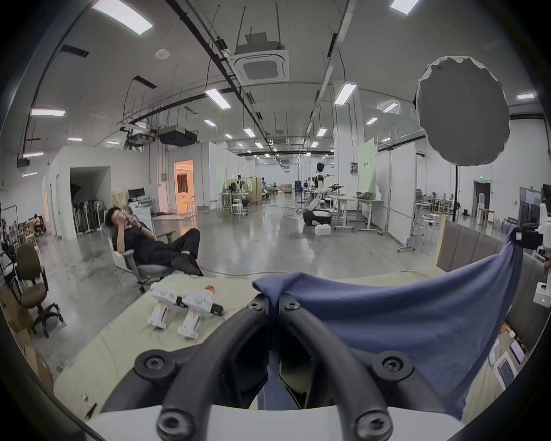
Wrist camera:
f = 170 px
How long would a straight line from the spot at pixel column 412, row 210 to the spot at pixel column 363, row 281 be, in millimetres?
2139

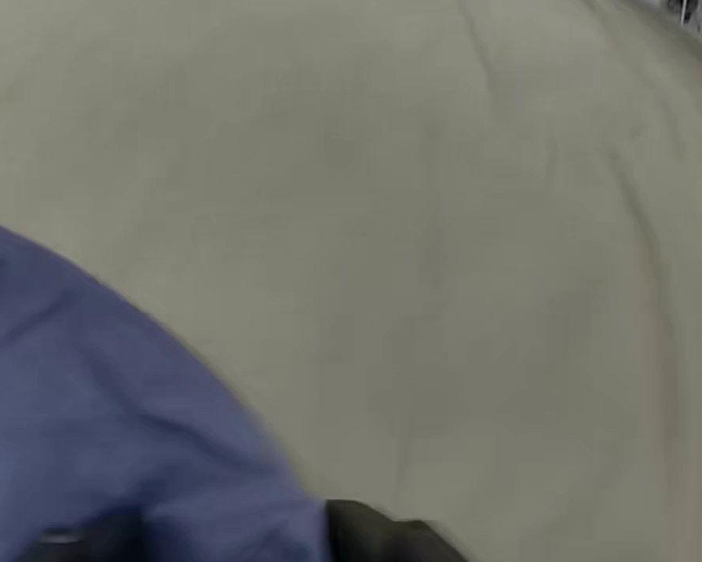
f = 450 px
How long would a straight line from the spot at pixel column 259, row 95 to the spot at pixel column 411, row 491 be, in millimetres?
172

